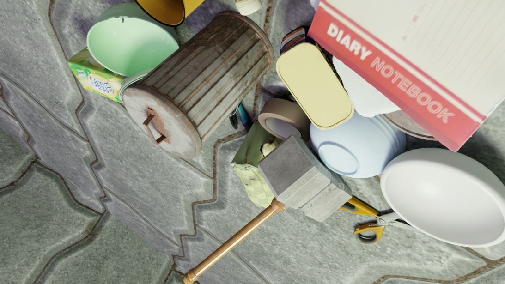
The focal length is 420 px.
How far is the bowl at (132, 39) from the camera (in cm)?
73.3
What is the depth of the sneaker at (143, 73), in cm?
73.8
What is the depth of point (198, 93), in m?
0.551
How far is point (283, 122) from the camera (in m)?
0.695
